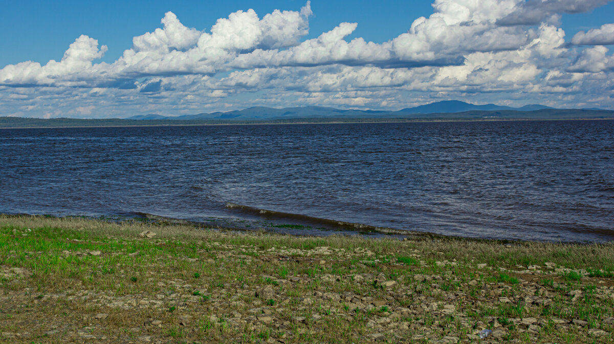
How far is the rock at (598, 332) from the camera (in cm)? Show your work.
Edge pixels: (587, 331), (609, 334)
Real span ≈ 41.2 cm
Apparent span = √((609 - 587)² + (334 - 331)²) = 22 px
Focal length ≈ 460 px
Depth = focal length · real span / apparent span = 460 · 41.2 / 22 = 861.5 cm
